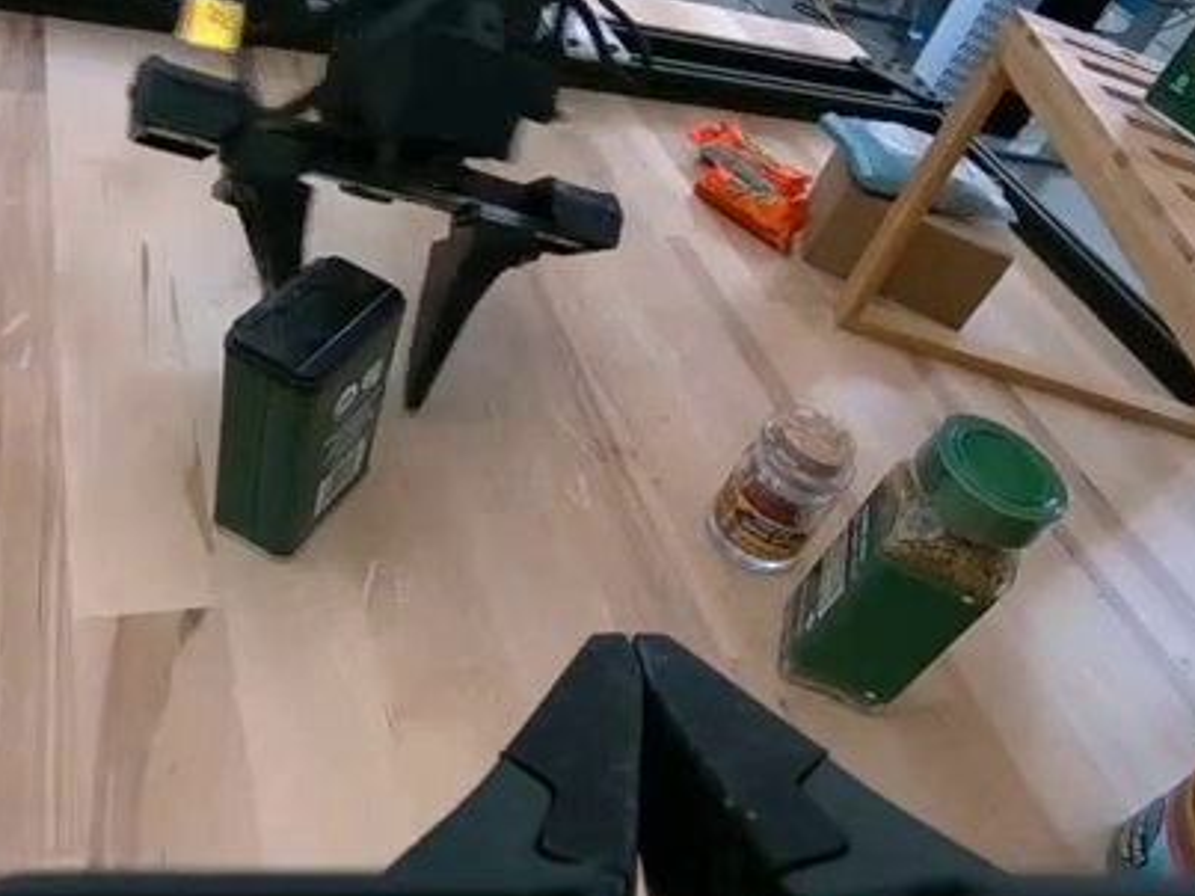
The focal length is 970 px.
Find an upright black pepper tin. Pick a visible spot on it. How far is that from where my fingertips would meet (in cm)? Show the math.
Where the fingertips would meet: pixel (637, 688), depth ~ 10.9 cm
Upright black pepper tin: pixel (306, 399), depth ~ 27.4 cm
Ahead = object depth - fingertip depth = 27.4 - 10.9 = 16.5 cm
Right of the fingertips ~ -7.8 cm
Down from the fingertips ~ -5.4 cm
Distance = sqrt(ahead**2 + right**2 + down**2) = sqrt(16.5**2 + (-7.8)**2 + (-5.4)**2) = 19.0 cm
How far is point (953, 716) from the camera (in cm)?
36.6
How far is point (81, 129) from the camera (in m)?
0.448
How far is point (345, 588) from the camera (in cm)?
32.3
